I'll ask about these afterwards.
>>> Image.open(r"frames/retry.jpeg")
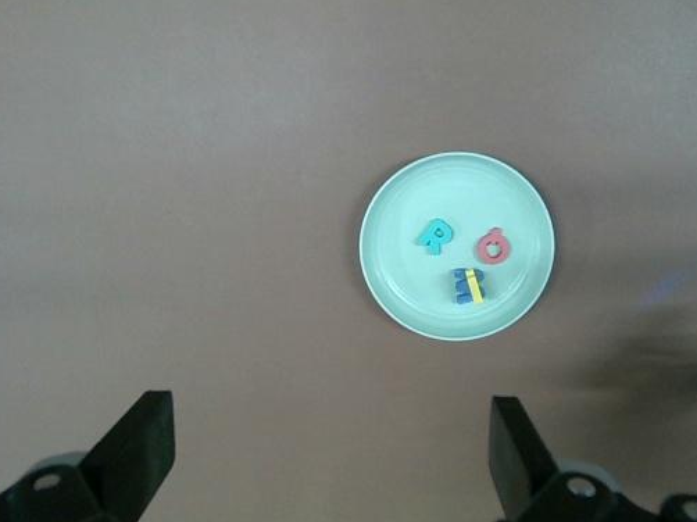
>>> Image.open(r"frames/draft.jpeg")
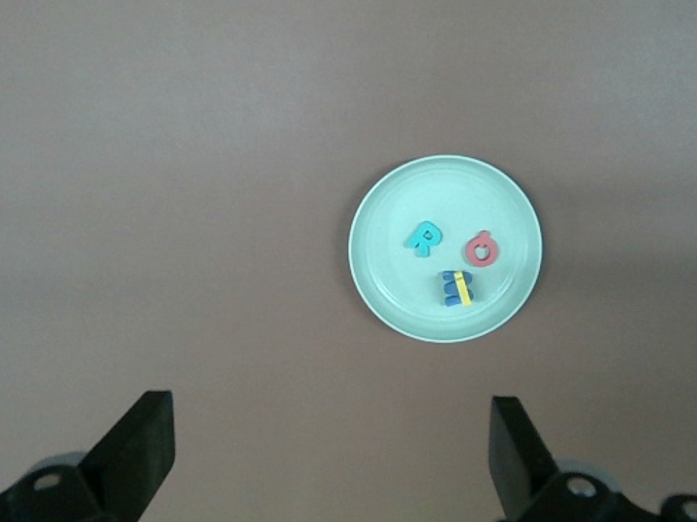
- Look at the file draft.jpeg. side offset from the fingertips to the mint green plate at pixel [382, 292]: 2.7 centimeters to the right
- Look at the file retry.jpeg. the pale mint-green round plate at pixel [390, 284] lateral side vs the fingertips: right
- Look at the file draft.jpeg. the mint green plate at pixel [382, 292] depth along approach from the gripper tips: 42.0 centimeters
